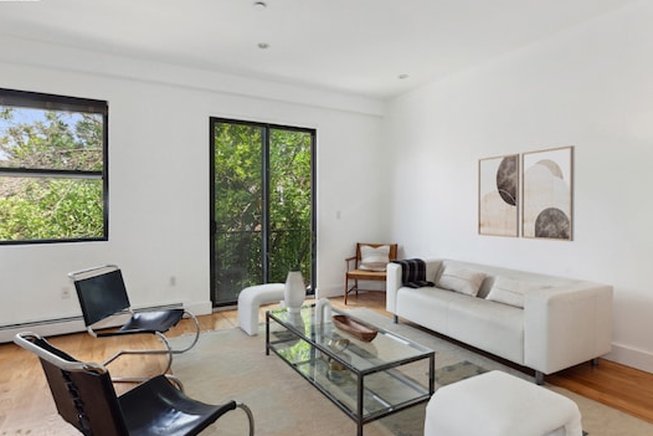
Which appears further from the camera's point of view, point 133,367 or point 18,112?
point 18,112

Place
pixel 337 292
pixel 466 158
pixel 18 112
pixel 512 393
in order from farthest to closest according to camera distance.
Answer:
pixel 337 292 > pixel 466 158 > pixel 18 112 > pixel 512 393

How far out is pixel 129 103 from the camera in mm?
3957

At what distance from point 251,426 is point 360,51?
11.5ft

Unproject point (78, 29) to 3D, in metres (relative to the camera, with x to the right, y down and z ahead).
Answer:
(-2.23, -1.70, 3.22)

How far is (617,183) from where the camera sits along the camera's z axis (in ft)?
10.3

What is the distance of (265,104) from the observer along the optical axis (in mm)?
4777

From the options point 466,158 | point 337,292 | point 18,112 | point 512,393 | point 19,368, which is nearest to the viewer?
point 512,393

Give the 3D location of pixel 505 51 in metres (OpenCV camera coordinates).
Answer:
(1.84, -1.71, 3.88)

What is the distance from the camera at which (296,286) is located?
3.20 metres

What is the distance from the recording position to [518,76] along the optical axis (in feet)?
12.6

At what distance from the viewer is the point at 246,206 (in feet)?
15.6

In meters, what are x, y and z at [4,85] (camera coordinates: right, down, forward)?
(-3.04, -1.25, 3.35)

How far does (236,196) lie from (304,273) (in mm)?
1484

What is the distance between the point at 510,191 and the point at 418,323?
1.67 m

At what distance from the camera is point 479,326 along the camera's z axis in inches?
123

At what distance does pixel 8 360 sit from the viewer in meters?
3.02

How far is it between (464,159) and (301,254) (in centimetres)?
245

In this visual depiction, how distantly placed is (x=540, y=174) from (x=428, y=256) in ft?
5.72

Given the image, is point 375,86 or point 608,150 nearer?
point 608,150

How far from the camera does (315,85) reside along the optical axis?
491 cm

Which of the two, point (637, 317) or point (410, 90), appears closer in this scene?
point (637, 317)

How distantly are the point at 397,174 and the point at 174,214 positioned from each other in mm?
3138
